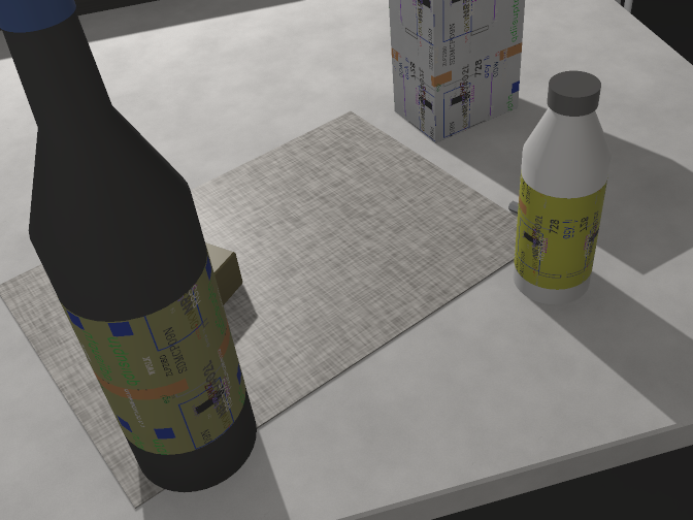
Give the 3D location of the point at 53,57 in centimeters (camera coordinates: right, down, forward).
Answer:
(-11.2, -7.8, 30.4)

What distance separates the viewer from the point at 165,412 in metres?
0.42

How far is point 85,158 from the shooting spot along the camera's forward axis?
330 mm

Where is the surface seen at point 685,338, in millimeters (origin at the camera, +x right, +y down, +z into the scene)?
(224, 52, 524)

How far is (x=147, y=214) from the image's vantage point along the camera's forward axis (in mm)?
347

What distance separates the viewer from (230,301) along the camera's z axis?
1.919 ft

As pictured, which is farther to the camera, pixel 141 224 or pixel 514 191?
pixel 514 191

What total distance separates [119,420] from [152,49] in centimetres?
56.3

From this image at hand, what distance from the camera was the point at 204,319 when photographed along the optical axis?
0.40 meters

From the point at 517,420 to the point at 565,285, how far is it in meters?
0.11

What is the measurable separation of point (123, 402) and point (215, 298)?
0.07 m

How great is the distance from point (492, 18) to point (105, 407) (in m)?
0.43

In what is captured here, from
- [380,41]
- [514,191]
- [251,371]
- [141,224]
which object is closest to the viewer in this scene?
[141,224]

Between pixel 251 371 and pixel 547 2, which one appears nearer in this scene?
pixel 251 371

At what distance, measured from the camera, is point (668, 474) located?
147.7 centimetres

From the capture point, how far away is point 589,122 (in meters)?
0.47

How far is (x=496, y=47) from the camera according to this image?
2.236 feet

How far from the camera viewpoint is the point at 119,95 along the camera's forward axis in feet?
2.70

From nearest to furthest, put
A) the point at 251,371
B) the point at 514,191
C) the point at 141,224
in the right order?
the point at 141,224 → the point at 251,371 → the point at 514,191

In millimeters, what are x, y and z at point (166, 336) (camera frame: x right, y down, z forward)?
(-87, 37, 384)

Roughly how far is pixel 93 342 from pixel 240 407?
0.11 meters

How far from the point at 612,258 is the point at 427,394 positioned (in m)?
0.18
